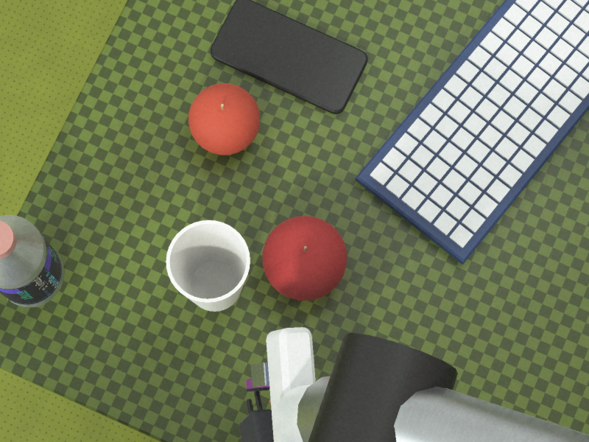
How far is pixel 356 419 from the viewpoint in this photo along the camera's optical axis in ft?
2.818

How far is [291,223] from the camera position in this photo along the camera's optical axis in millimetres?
1170

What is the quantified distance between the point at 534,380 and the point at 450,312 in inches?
3.89

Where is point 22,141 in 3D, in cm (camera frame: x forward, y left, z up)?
(209.9, 44.0, 12.8)

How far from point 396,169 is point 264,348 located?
0.210 metres

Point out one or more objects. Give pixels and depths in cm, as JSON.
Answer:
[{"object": "cup", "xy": [208, 264], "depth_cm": 121.8}, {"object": "keyboard", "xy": [487, 124], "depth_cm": 124.2}]

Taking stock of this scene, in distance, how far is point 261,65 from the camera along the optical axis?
1261 millimetres

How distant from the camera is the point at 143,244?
122.7cm

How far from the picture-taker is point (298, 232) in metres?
1.160

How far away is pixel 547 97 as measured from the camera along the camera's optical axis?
4.096 ft

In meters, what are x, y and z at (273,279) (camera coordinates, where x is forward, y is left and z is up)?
(1.169, 0.019, -0.053)

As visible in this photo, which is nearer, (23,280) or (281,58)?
(23,280)

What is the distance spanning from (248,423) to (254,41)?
391 millimetres

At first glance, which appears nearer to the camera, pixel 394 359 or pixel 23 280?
pixel 394 359

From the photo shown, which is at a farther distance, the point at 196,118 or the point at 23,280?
the point at 196,118

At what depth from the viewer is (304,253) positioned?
1.152 meters

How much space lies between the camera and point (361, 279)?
48.02 inches

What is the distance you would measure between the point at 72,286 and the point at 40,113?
94.7 centimetres
